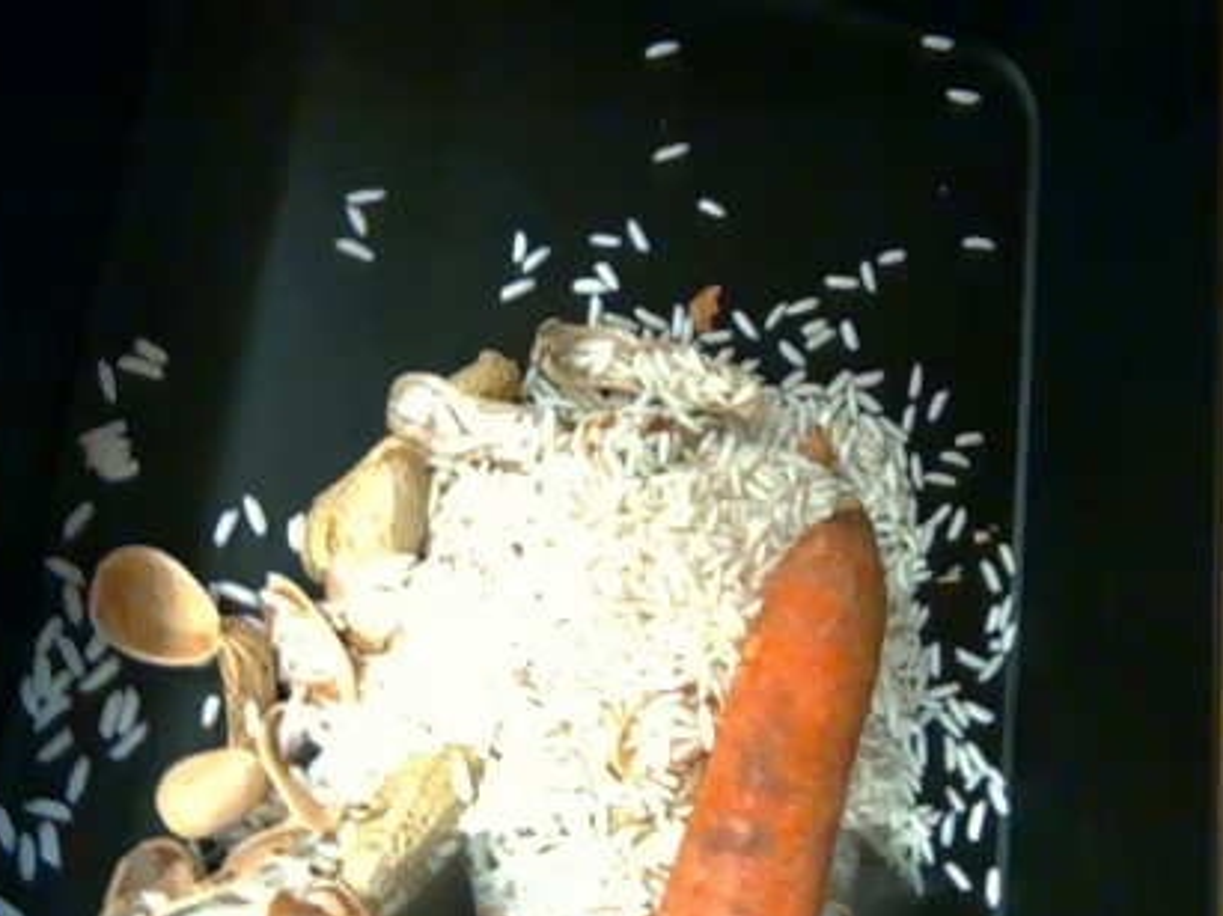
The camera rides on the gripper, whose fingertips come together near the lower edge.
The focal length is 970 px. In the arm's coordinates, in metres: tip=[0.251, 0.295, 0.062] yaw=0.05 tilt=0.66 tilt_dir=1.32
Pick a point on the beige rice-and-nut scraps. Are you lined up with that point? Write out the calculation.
Beige rice-and-nut scraps: pixel (525, 629)
Going straight down, the gripper lands at: (588, 818)
Error right in the image ~ -0.011 m
Error up in the image ~ 0.028 m
Image right, in the arm's axes = (cos(yaw), sin(yaw)) = (cos(0.05), sin(0.05)) = (0.999, 0.050)
Image up, in the arm's axes = (-sin(yaw), cos(yaw)) = (-0.050, 0.999)
Move = error right * image right + error up * image up = -0.011 * (0.999, 0.050) + 0.028 * (-0.050, 0.999) = (-0.012, 0.027) m
Target = tip + move = (0.251, 0.295) + (-0.012, 0.027) = (0.239, 0.322) m
Distance to move = sqrt((-0.012)**2 + 0.027**2) = 0.030 m
Lined up (within 0.02 m)? 0.030 >= 0.02, so no
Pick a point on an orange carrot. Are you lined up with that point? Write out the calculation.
Orange carrot: pixel (766, 786)
Going straight down, the gripper lands at: (588, 818)
Error right in the image ~ 0.024 m
Error up in the image ~ 0.005 m
Image right, in the arm's axes = (cos(yaw), sin(yaw)) = (cos(0.05), sin(0.05)) = (0.999, 0.050)
Image up, in the arm's axes = (-sin(yaw), cos(yaw)) = (-0.050, 0.999)
Move = error right * image right + error up * image up = 0.024 * (0.999, 0.050) + 0.005 * (-0.050, 0.999) = (0.024, 0.006) m
Target = tip + move = (0.251, 0.295) + (0.024, 0.006) = (0.275, 0.301) m
Distance to move = sqrt(0.024**2 + 0.006**2) = 0.025 m
Lined up (within 0.02 m)? 0.025 >= 0.02, so no
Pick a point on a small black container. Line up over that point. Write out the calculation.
Small black container: pixel (1117, 447)
Going straight down, the gripper lands at: (588, 818)
Error right in the image ~ 0.094 m
Error up in the image ~ 0.063 m
Image right, in the arm's axes = (cos(yaw), sin(yaw)) = (cos(0.05), sin(0.05)) = (0.999, 0.050)
Image up, in the arm's axes = (-sin(yaw), cos(yaw)) = (-0.050, 0.999)
Move = error right * image right + error up * image up = 0.094 * (0.999, 0.050) + 0.063 * (-0.050, 0.999) = (0.091, 0.068) m
Target = tip + move = (0.251, 0.295) + (0.091, 0.068) = (0.342, 0.363) m
Distance to move = sqrt(0.091**2 + 0.068**2) = 0.114 m
Already lined up (within 0.02 m)? 0.114 >= 0.02, so no
